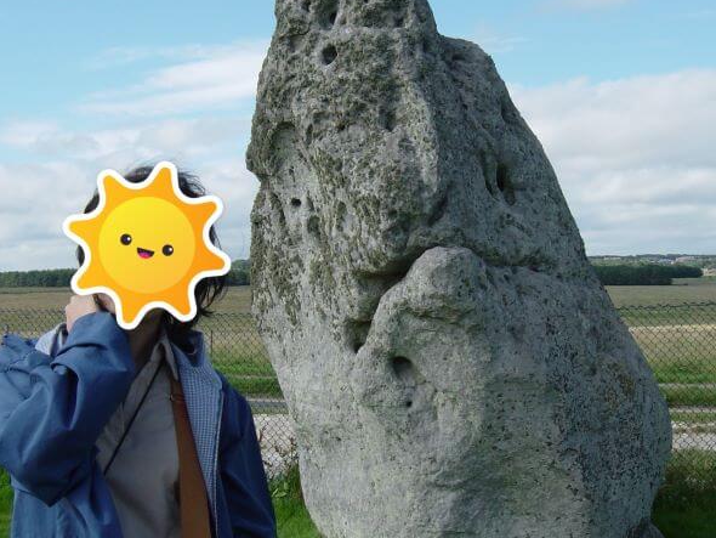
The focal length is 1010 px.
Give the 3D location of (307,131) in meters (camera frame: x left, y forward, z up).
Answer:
(0.34, 6.72, 0.92)

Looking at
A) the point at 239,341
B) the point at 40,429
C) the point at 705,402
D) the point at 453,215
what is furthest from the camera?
the point at 239,341

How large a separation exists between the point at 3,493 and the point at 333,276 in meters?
4.72

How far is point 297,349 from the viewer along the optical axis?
739cm

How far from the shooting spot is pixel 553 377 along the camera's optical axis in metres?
6.47

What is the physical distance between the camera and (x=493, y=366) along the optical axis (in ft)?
20.7

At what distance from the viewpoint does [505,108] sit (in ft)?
24.2

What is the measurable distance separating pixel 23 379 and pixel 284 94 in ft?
14.7

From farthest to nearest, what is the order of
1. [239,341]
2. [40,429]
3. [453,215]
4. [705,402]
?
[239,341], [705,402], [453,215], [40,429]

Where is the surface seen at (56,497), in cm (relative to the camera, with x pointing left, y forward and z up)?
(80, 268, -61)

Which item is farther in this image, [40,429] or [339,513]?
[339,513]

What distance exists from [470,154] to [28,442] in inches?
177

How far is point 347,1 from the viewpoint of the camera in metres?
6.69

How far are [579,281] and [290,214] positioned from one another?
2134 millimetres

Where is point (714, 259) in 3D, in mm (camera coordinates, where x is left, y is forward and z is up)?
(-25476, 72309, 699)

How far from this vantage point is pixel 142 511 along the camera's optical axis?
2.88 meters

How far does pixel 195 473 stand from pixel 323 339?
4260 mm

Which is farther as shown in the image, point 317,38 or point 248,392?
point 248,392

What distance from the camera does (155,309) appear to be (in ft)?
9.10

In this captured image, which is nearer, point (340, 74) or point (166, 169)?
point (166, 169)

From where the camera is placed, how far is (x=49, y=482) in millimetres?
2634

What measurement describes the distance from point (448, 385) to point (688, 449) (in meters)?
4.86

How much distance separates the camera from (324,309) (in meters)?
7.09
